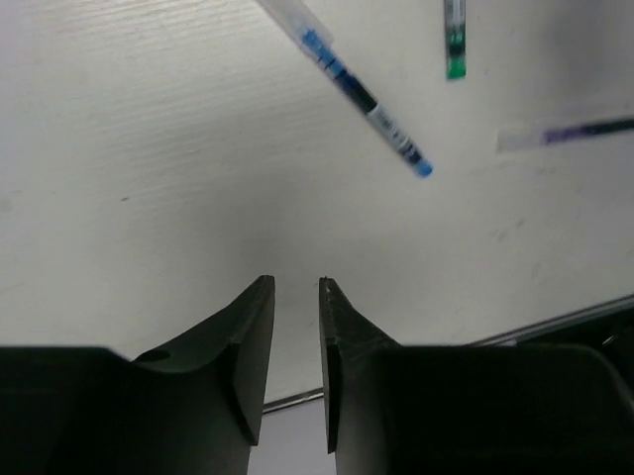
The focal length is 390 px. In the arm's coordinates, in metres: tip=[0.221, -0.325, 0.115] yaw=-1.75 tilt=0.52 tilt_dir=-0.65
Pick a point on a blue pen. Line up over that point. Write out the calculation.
Blue pen: pixel (295, 20)
Where the gripper would land: (261, 202)
Gap right in the image ≈ 0.023 m
Gap up in the image ≈ 0.098 m
Image right, in the arm's axes = (cos(yaw), sin(yaw)) = (cos(-1.75), sin(-1.75)) = (-0.178, -0.984)
Image up, in the arm's axes = (-sin(yaw), cos(yaw)) = (0.984, -0.178)
Move = gap right * image right + gap up * image up = 0.023 * (-0.178, -0.984) + 0.098 * (0.984, -0.178) = (0.092, -0.040) m
New position = tip + move = (0.221, -0.325) + (0.092, -0.040) = (0.313, -0.365) m
Distance to move = sqrt(0.092^2 + (-0.040)^2) = 0.100 m
Already lined up (within 0.02 m)? 0.100 >= 0.02, so no
